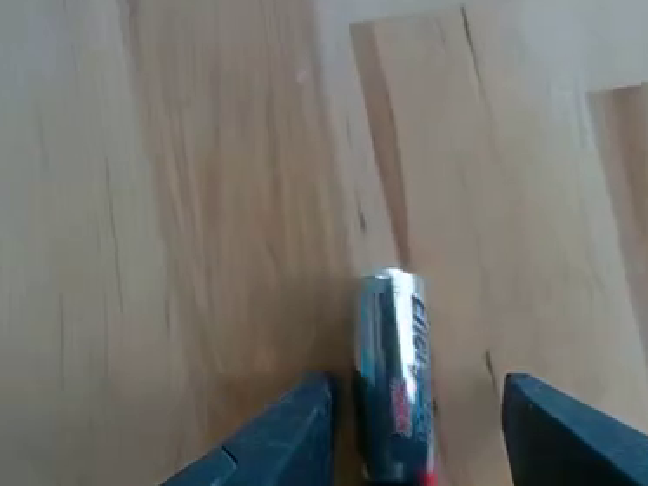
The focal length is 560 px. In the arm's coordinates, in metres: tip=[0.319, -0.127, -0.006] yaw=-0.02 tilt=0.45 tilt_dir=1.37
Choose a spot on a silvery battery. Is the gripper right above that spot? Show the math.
Silvery battery: at (395, 405)
Spot straight below the gripper: (425, 395)
Offset right in the picture ≈ -0.007 m
Offset up in the picture ≈ -0.001 m
Picture right, in the arm's axes = (cos(yaw), sin(yaw)) = (cos(-0.02), sin(-0.02)) = (1.000, -0.020)
Picture up, in the arm's axes = (-sin(yaw), cos(yaw)) = (0.020, 1.000)
Move = offset right × picture right + offset up × picture up = -0.007 × (1.000, -0.020) + (-0.001) × (0.020, 1.000) = (-0.007, -0.001) m
Target = tip + move = (0.319, -0.127) + (-0.007, -0.001) = (0.312, -0.128) m
Distance to move = √((-0.007)² + (-0.001)²) = 0.007 m
Lined up (within 0.02 m)? 0.007 < 0.02, so yes
